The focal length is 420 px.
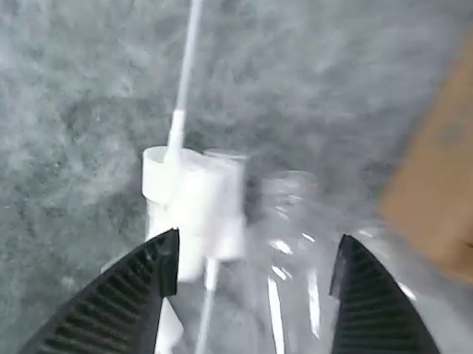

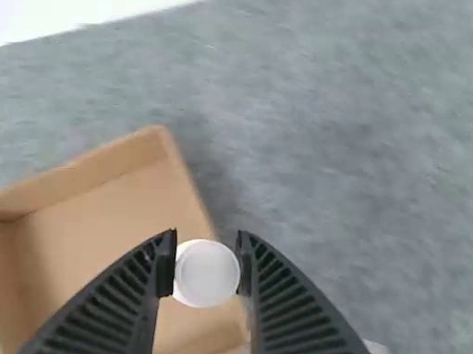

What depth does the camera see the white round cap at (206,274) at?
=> 5.0 inches
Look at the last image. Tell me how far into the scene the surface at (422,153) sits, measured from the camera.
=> 12.7 inches
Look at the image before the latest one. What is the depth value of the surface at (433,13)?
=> 5.9 inches
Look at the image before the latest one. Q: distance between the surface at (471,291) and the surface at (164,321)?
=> 5.2 inches
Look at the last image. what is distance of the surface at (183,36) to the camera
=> 15.2 inches
